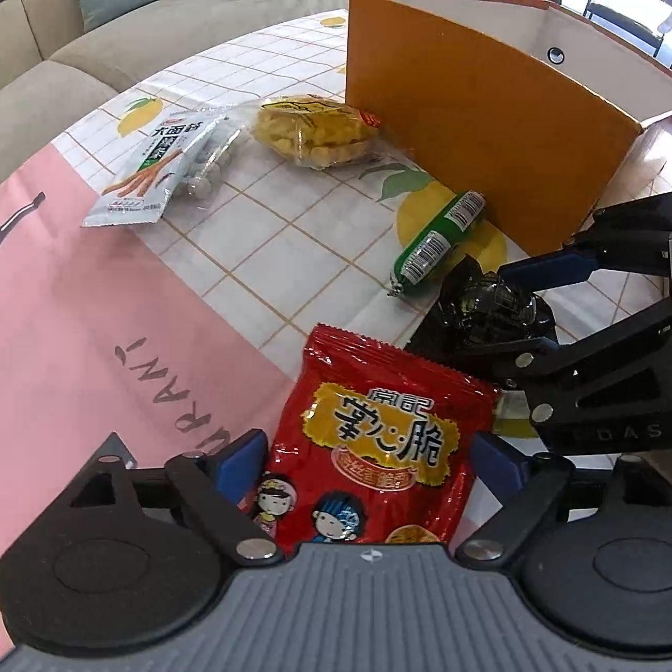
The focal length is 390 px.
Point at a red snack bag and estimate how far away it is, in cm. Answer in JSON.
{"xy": [367, 458], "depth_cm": 13.7}
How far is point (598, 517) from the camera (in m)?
0.062
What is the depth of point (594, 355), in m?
0.109
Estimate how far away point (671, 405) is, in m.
0.077
